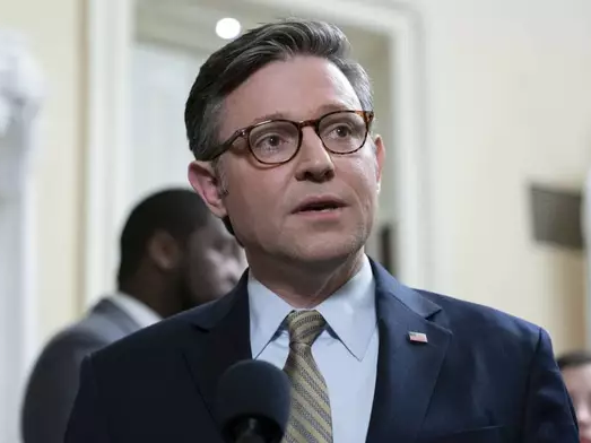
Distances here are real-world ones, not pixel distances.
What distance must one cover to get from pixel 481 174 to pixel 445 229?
47cm

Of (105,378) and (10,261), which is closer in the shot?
(105,378)

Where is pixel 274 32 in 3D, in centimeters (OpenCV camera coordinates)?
(-3, -24, 314)

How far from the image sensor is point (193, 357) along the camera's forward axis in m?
3.02

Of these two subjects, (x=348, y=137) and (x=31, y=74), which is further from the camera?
(x=31, y=74)

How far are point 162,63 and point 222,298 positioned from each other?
6055 millimetres

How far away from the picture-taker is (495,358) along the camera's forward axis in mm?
2949

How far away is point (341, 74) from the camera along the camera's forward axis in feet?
10.3

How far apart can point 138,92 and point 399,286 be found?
5.95 m

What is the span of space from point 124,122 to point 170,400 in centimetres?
532

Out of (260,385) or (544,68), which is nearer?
(260,385)

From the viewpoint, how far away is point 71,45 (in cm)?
821

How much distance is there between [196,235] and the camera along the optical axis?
563 centimetres

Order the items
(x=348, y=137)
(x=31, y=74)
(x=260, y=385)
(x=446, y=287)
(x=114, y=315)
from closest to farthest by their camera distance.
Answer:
1. (x=260, y=385)
2. (x=348, y=137)
3. (x=114, y=315)
4. (x=31, y=74)
5. (x=446, y=287)

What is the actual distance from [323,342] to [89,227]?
16.3 ft

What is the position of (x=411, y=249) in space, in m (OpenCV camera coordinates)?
(0.45, 0.11, 9.43)

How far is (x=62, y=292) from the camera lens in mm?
7847

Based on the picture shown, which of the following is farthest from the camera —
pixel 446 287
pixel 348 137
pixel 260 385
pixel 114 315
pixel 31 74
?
pixel 446 287

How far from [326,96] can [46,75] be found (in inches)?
200

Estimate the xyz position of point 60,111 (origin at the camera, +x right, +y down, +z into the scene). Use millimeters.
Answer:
(-774, -363, 8063)

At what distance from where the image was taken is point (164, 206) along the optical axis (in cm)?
576

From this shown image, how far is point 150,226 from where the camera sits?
5750 mm

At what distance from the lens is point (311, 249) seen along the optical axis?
2919 mm
